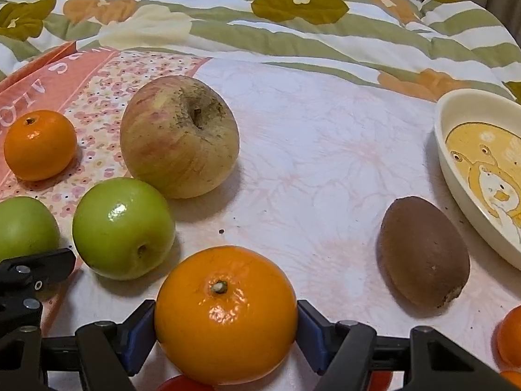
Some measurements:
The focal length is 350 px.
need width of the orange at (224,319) 5.2 cm
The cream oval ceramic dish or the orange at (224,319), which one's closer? The orange
